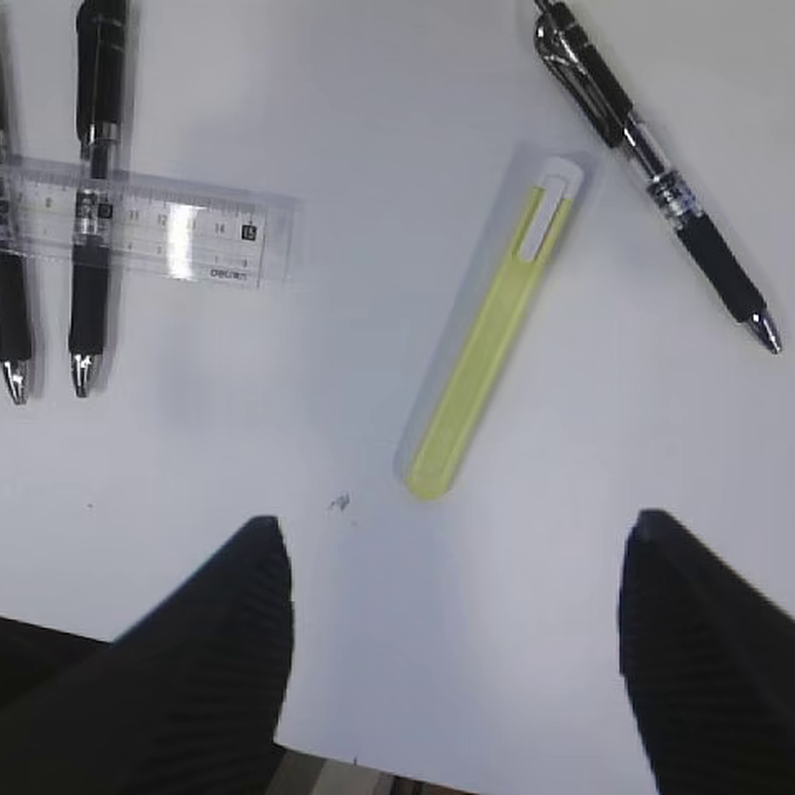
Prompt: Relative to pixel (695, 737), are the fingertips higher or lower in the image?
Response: In the image, the fingertips appear higher than pixel (695, 737).

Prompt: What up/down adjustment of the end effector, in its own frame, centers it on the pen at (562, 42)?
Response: Move 0.059 m up.

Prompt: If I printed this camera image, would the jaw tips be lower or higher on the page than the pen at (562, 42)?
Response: The jaw tips are lower in the camera image.

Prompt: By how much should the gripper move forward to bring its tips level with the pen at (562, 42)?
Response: It's 0.190 m.

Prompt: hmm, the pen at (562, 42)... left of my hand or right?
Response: I'd say right.

